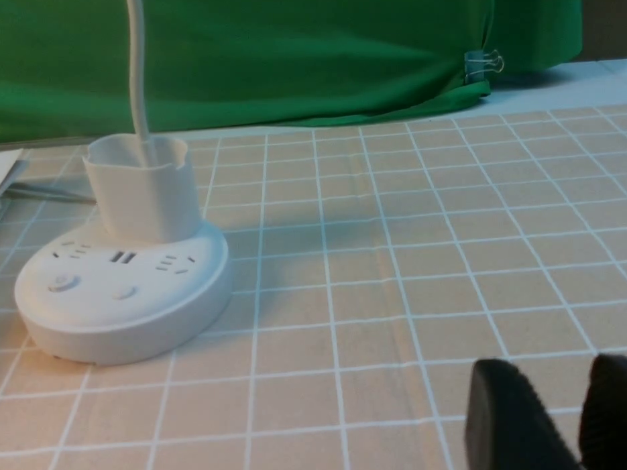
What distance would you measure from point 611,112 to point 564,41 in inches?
3.83

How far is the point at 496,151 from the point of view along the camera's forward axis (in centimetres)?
56.2

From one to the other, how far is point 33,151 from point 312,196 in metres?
0.306

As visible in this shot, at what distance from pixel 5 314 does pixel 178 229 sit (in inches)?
5.03

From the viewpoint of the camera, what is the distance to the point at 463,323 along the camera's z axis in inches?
14.55

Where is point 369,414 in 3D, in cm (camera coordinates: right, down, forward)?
(2.9, 9.4, 31.6)

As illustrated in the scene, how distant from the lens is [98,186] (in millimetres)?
395

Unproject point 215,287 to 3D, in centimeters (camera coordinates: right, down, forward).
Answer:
(-6.0, 3.2, 37.3)

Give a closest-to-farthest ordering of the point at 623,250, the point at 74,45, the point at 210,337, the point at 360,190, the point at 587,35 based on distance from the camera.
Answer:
1. the point at 210,337
2. the point at 623,250
3. the point at 360,190
4. the point at 74,45
5. the point at 587,35

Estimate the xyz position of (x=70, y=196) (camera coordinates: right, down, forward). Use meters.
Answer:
(-0.212, -0.033, 0.538)

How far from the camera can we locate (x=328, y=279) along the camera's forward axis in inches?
16.36

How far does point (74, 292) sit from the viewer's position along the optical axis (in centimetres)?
36.7

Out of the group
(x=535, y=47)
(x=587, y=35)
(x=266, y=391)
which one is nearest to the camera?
(x=266, y=391)

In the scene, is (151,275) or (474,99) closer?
(151,275)

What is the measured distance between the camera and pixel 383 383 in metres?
0.333

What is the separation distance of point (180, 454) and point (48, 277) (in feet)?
0.492

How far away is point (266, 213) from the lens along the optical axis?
0.495 metres

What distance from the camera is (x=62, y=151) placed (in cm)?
62.1

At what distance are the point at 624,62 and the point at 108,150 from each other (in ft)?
2.060

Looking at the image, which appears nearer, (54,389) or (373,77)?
(54,389)

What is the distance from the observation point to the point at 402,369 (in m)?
0.340

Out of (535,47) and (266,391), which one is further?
(535,47)

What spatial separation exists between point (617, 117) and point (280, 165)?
341 millimetres
